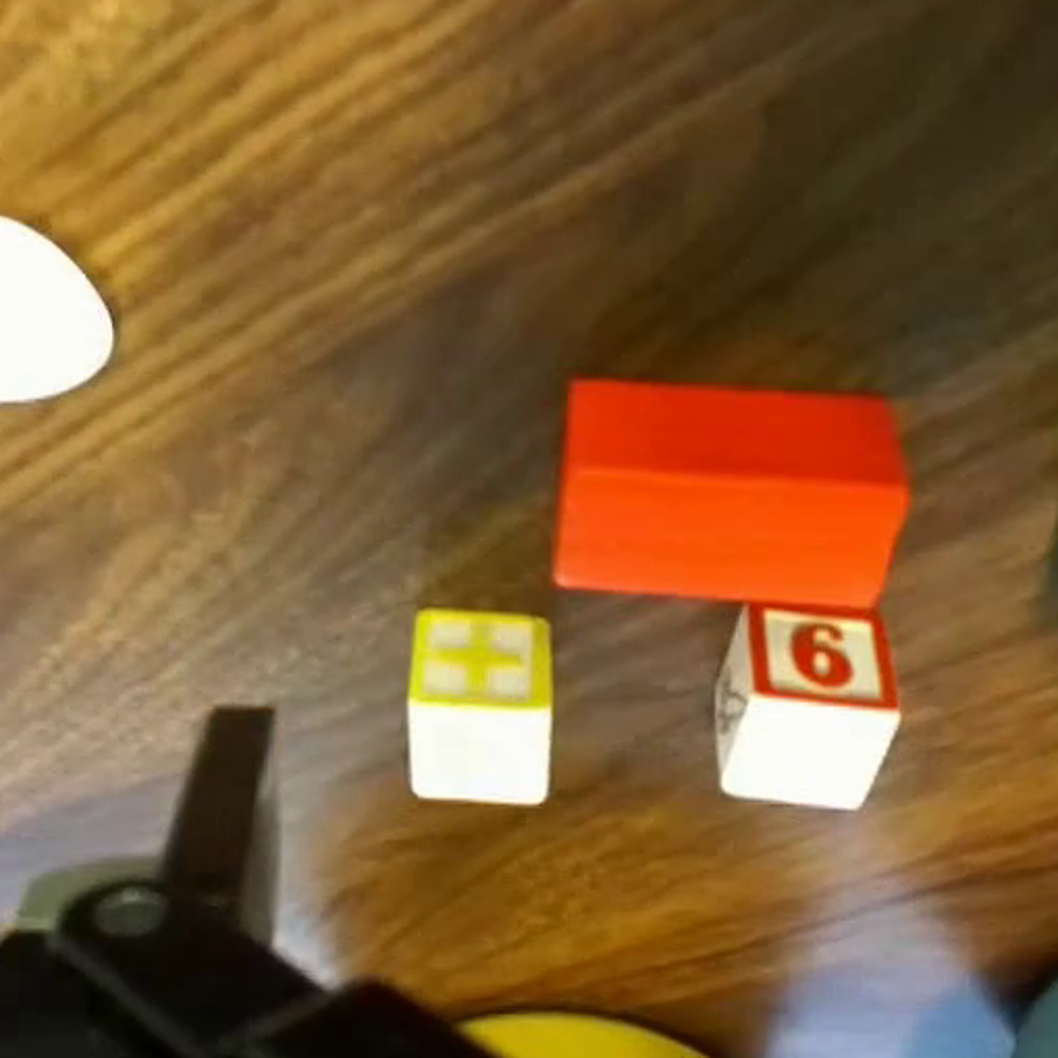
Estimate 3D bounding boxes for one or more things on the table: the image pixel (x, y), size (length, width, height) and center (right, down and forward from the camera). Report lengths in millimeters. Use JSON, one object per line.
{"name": "red rectangular block", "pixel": [745, 495], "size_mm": [59, 28, 30], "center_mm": [35, -9, 289]}
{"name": "white toy block", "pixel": [481, 689], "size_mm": [30, 29, 30], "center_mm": [-10, 37, 331]}

